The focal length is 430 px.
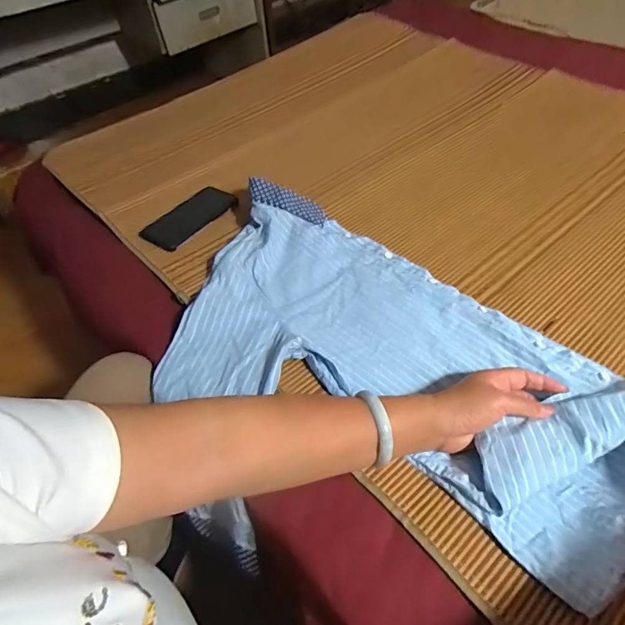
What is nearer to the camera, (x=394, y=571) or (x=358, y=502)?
(x=394, y=571)

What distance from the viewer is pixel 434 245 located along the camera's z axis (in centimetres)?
66.2

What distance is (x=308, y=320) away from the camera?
56.7 cm

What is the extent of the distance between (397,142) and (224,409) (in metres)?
0.686

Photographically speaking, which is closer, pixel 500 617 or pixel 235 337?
pixel 500 617

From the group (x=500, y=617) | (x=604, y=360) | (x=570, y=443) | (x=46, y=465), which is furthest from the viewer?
(x=604, y=360)

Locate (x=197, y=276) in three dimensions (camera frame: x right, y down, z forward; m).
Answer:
(-0.171, -0.054, 0.639)

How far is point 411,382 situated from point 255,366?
0.186m

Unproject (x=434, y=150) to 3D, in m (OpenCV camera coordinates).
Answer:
(0.234, -0.312, 0.828)

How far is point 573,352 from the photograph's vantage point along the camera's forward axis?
0.521 metres

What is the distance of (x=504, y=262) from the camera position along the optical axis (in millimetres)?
622

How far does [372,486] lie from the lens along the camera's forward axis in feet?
1.426

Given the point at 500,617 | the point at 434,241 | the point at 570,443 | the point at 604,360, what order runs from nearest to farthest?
the point at 500,617 → the point at 570,443 → the point at 604,360 → the point at 434,241

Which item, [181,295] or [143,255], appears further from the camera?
[143,255]

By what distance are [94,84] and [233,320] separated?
2043mm

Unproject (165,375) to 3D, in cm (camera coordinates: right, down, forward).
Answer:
(-18.0, 7.6, 52.5)

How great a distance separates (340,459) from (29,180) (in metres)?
0.867

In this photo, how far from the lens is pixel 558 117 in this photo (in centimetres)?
85.4

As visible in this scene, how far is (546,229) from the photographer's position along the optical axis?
65.9cm

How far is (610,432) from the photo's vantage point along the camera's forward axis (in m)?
0.406

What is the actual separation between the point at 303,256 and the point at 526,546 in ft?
1.439

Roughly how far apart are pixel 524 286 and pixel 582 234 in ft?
0.479

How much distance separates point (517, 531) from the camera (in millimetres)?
403
